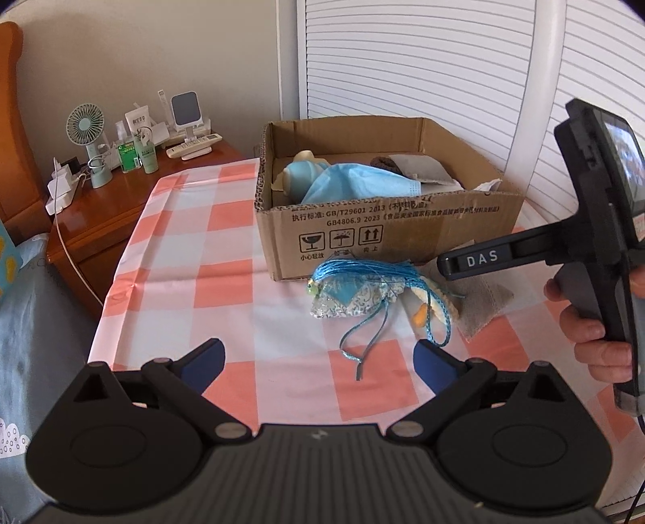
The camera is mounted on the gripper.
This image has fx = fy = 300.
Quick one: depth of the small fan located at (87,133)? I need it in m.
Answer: I'd estimate 0.484 meters.
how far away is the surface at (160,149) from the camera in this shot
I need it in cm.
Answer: It's about 67.8 centimeters away.
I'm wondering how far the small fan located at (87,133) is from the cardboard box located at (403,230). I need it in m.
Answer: That's roughly 0.708 meters.
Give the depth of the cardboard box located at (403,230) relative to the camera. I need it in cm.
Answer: Looks like 24.3 centimeters.
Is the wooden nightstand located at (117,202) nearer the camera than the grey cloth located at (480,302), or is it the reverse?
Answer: The grey cloth.
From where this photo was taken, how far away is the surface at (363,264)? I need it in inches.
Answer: It's about 8.8 inches away.
